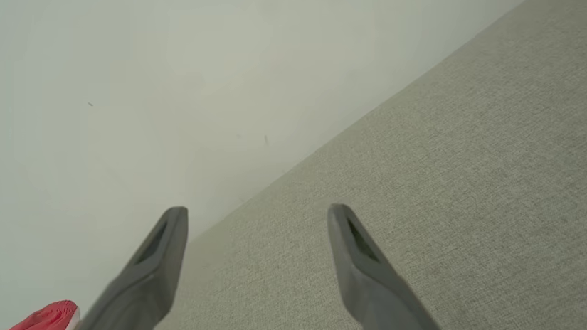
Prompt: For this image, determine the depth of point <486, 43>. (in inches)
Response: Approximately 15.3 in.

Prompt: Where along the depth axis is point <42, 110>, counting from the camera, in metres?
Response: Approximately 0.602 m.

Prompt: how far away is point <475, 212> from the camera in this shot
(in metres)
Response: Approximately 0.224 m.

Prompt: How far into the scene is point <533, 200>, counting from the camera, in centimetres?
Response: Approximately 20.7 cm.

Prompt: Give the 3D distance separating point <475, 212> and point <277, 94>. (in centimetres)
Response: Approximately 43.5 cm.

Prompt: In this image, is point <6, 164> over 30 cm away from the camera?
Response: Yep.

